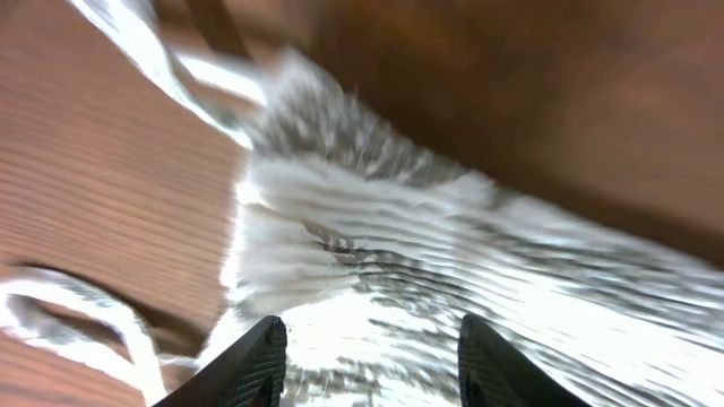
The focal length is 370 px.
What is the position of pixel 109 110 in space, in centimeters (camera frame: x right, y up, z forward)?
(-8.9, 3.3, 12.6)

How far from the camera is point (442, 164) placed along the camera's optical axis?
0.398 feet

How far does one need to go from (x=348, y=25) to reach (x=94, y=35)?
8.4 cm

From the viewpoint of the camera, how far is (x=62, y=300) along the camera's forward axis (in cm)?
15.5

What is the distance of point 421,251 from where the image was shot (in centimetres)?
13.1

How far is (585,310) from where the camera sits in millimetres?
134

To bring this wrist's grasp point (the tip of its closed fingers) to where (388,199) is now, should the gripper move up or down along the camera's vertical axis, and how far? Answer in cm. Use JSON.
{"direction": "up", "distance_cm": 3.5}

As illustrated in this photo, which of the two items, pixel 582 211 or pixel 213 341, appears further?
pixel 213 341

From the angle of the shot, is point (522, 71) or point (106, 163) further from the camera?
point (106, 163)

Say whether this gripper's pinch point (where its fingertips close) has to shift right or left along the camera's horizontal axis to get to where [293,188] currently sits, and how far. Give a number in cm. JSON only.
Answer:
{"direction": "left", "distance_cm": 2.4}

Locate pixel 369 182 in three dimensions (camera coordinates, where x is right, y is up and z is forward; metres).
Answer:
(0.001, 0.007, 0.125)

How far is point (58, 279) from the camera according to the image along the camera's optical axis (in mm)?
152

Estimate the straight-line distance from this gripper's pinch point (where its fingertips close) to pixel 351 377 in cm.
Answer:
6.3

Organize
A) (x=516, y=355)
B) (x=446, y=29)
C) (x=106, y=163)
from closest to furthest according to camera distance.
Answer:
(x=516, y=355) < (x=446, y=29) < (x=106, y=163)

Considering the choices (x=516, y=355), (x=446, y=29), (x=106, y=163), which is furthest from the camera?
(x=106, y=163)

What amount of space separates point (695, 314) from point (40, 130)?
24.5cm

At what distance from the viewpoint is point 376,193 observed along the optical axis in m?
0.126

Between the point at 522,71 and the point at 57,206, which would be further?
the point at 57,206

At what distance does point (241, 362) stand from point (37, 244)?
0.137 m

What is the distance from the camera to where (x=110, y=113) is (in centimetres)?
12.6

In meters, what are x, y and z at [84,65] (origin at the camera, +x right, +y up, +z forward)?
(-0.094, 0.047, 0.122)

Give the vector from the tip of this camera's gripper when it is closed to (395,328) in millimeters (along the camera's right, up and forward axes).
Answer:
(12, -13, 44)

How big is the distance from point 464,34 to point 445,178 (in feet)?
0.145

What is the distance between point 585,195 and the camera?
120 millimetres

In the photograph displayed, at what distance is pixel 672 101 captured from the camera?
0.357ft

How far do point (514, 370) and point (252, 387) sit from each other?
0.160ft
